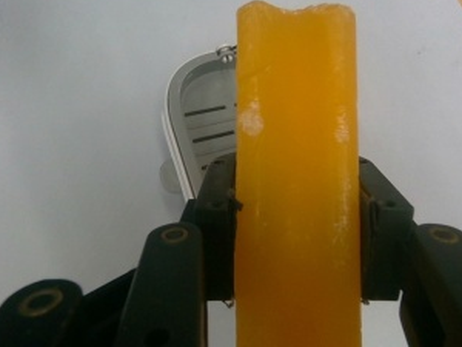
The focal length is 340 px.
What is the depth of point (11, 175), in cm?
21.8
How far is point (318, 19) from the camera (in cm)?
8.6
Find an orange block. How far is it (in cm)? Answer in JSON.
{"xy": [296, 168], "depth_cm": 8.2}
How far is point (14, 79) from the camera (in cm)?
23.1
